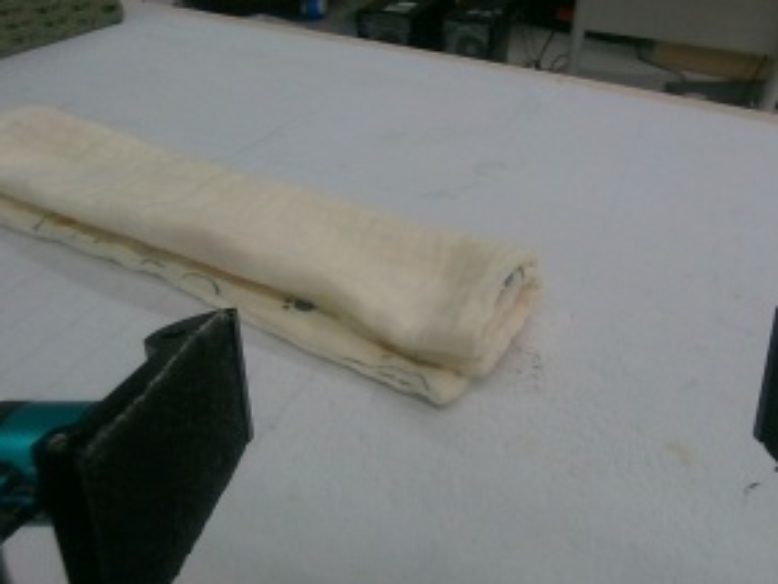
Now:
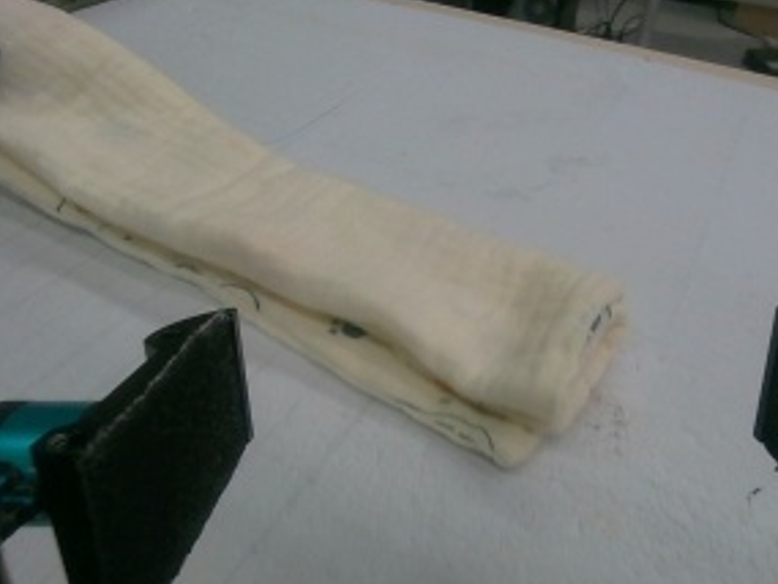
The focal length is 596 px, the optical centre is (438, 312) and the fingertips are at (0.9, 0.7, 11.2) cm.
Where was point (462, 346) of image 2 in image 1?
[398, 309]
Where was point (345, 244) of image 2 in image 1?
[294, 232]
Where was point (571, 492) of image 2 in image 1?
[497, 422]
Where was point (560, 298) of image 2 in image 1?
[480, 264]
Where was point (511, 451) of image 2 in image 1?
[444, 391]
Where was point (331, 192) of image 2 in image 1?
[281, 194]
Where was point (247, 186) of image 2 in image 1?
[206, 192]
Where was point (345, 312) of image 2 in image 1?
[295, 285]
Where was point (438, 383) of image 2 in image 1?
[379, 342]
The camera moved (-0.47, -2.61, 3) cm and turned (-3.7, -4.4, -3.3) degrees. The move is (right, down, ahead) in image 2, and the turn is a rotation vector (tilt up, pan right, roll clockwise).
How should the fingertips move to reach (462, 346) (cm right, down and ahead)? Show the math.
In image 1: (398, 309)
Lens distortion: small
Without the rotation = (398, 309) rotated by (3.7, 4.4, 3.3) degrees = (445, 270)
Disparity in y = 270 - 346 = -76 px
Pixels from centre = 270 - 312 = -42 px
Depth = (focal length * move down - pixels from centre * move ahead) / disparity = (596 * (-2.61) - (-42) * 3) / (-76) = (-1555.56 - (-126)) / (-76) = -1429.56 / (-76) = 18.8 cm
Right of the camera = (x - centre x) * depth / focal length = (462 - 438) * 18.8 / 596 = 0.8 cm
Down from the camera = (y - centre y) * depth / focal length = (346 - 312) * 18.8 / 596 = 1.1 cm
From the fingertips = (right, down, depth) - fingertips = (0.8, 1.1, 18.8) - (0.9, 0.7, 11.2) = (-0.1, 0.4, 7.6) cm
Would closing now pinch that exact spot? no
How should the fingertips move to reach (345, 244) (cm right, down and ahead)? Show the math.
In image 1: (294, 232)
Lens distortion: small
Without the rotation = (294, 232) rotated by (3.7, 4.4, 3.3) degrees = (346, 187)
Disparity in y = 187 - 244 = -57 px
Pixels from centre = 187 - 312 = -125 px
Depth = (focal length * move down - pixels from centre * move ahead) / disparity = (596 * (-2.61) - (-125) * 3) / (-57) = (-1555.56 - (-375)) / (-57) = -1180.56 / (-57) = 20.7 cm
Right of the camera = (x - centre x) * depth / focal length = (345 - 438) * 20.7 / 596 = -3.2 cm
Down from the camera = (y - centre y) * depth / focal length = (244 - 312) * 20.7 / 596 = -2.4 cm
From the fingertips = (right, down, depth) - fingertips = (-3.2, -2.4, 20.7) - (0.9, 0.7, 11.2) = (-4.1, -3.1, 9.5) cm
Would closing now pinch that exact spot? no
